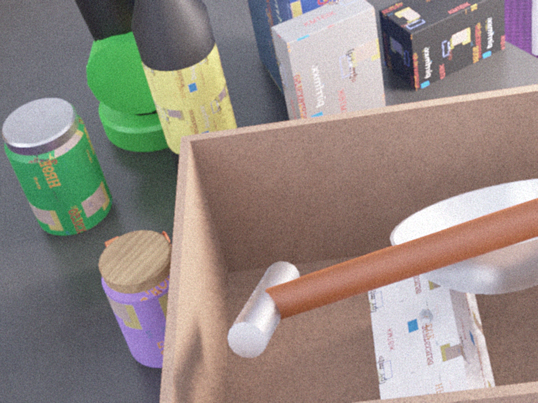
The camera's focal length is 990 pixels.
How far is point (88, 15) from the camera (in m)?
1.026
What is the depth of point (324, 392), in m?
0.832
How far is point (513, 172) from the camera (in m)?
0.870
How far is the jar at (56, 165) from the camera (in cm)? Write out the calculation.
Real size ≈ 14.2 cm
Edges: (30, 103), (85, 231)
Size in the image = √((85 - 30)² + (231 - 103)²) = 139 px
Distance = focal length × real size / size in the image = 990 × 14.2 / 139 = 101.1 cm
